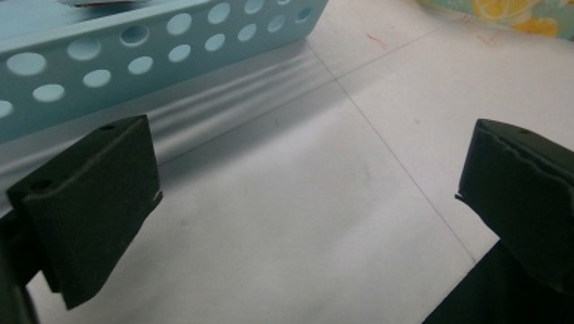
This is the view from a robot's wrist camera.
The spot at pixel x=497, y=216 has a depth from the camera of 7.9 centimetres.
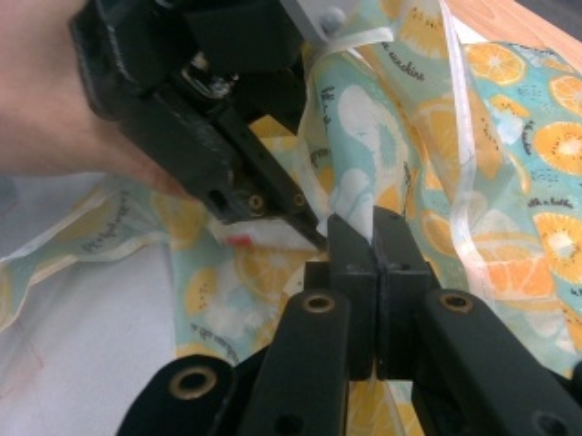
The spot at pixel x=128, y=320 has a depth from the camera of 22.2 centimetres.
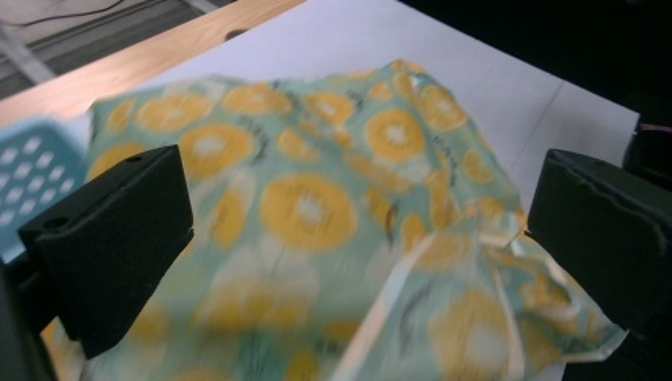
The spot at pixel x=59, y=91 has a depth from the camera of 40.1 centimetres.
